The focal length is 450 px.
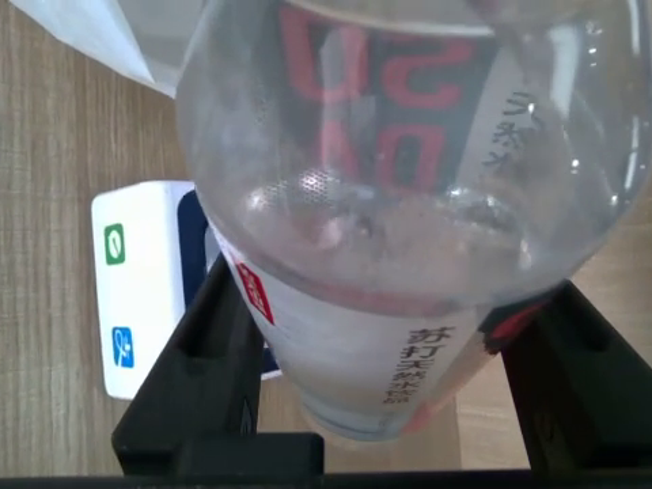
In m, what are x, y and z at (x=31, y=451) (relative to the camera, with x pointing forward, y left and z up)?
(0.195, 0.128, -0.091)

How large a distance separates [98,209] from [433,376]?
0.616ft

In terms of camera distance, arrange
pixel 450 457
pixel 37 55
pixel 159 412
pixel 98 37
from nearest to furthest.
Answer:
pixel 159 412
pixel 98 37
pixel 37 55
pixel 450 457

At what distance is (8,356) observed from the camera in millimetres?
194

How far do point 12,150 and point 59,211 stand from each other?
3.3 centimetres

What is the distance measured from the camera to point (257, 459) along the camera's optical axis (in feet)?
0.204

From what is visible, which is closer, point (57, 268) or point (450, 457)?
point (57, 268)

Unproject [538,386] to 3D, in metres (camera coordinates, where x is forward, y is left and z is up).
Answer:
(0.083, -0.041, -0.027)

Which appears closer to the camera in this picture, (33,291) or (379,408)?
(379,408)

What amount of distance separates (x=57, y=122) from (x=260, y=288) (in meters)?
0.201

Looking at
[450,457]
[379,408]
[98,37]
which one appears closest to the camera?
[379,408]

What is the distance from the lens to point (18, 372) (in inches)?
7.67

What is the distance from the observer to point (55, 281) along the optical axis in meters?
0.209

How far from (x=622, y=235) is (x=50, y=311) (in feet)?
1.332

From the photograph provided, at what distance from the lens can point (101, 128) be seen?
232mm

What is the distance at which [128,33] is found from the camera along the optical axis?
17.0 cm

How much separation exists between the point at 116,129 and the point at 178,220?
82 millimetres

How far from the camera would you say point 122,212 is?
0.201m

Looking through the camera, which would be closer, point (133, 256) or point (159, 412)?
point (159, 412)

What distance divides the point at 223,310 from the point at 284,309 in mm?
25

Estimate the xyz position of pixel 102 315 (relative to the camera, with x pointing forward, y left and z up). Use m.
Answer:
(0.211, 0.106, -0.034)

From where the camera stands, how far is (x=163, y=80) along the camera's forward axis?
0.601 feet

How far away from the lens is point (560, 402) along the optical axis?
7.5 centimetres
